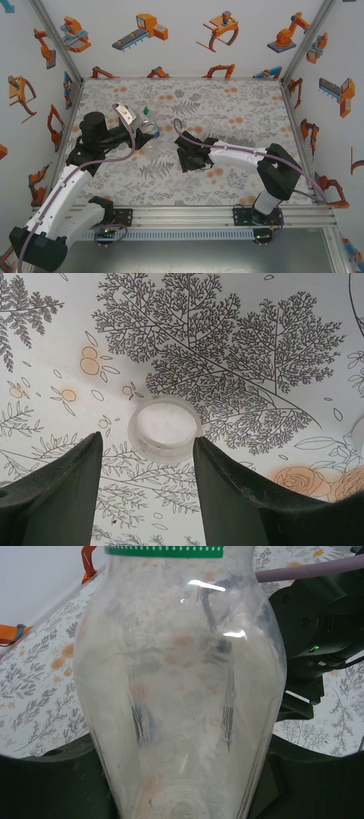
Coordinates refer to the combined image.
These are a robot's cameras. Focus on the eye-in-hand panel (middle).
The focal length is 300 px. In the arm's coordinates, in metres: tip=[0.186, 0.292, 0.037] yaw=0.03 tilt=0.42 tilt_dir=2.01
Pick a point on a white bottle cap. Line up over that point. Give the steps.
White bottle cap: at (165, 428)
Spot straight below the gripper: (156, 414)
Error right in the image ≈ 0.006 m
Error up in the image ≈ -0.009 m
Image right, in the arm's axes = (cos(yaw), sin(yaw)) = (cos(0.03), sin(0.03)) = (1.000, 0.030)
Image up, in the arm's axes = (-sin(yaw), cos(yaw)) = (-0.030, 1.000)
Move = error right × image right + error up × image up = 0.006 × (1.000, 0.030) + (-0.009) × (-0.030, 1.000) = (0.006, -0.009) m
Target = tip + move = (0.186, 0.292) + (0.006, -0.009) = (0.192, 0.283) m
Distance to move = √(0.006² + (-0.009)²) = 0.011 m
Lined up to begin with (within 0.02 m)? 0.011 < 0.02, so yes
